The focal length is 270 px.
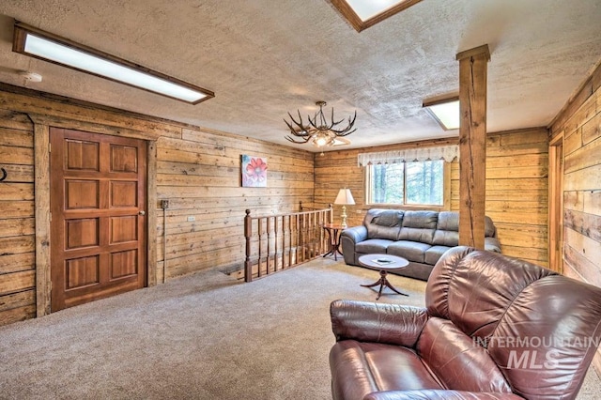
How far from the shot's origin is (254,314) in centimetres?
282

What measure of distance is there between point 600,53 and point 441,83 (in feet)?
3.37

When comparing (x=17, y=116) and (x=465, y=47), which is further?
(x=17, y=116)

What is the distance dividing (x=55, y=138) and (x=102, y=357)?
2.34 m

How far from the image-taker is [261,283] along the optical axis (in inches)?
148

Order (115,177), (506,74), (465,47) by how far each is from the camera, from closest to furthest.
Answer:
(465,47) → (506,74) → (115,177)

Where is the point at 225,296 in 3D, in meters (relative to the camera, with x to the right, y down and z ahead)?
(-0.93, 1.19, 3.29)

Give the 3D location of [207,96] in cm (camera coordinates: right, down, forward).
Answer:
(-97, -108, 276)

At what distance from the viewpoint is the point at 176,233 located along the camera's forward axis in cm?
394

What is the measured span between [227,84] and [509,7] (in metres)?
2.13

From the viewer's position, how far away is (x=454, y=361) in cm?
129

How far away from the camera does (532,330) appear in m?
1.03

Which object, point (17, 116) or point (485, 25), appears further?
point (17, 116)

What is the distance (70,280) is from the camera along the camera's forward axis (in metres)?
3.03

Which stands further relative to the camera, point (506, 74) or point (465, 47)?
point (506, 74)

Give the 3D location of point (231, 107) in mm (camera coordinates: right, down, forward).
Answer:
(-833, -1116, 3201)

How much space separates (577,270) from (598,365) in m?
0.94

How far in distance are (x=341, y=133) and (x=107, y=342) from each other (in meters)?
2.93

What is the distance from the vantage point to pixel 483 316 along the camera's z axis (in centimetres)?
129

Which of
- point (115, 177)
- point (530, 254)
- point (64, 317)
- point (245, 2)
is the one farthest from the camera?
point (530, 254)

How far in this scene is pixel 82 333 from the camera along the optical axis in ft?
7.99

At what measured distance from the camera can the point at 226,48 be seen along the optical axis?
1.88 metres

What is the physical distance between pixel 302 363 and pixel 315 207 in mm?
4660
